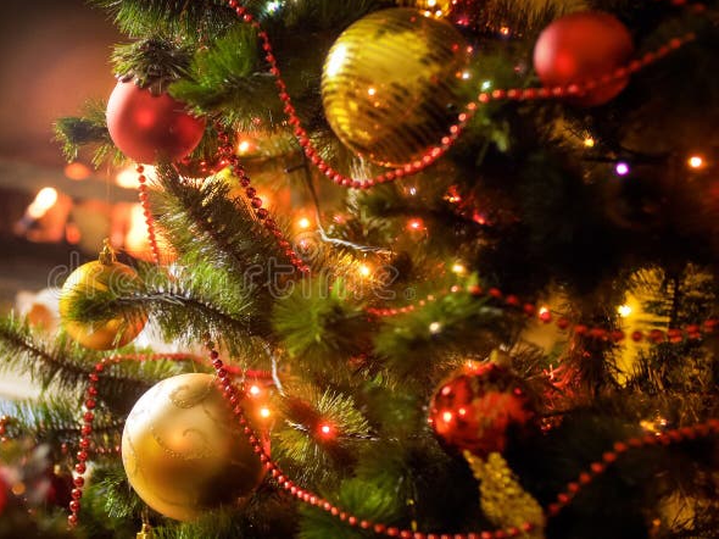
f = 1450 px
In reality, the large gold bauble at 394,84 is 9.8 centimeters wide.
The estimated width of the small red ornament ball at 584,54 is 6.6 centimeters.
The straight-line distance between the small red ornament ball at 584,54 and the large gold bauble at 394,84 is 12.9 centimeters.
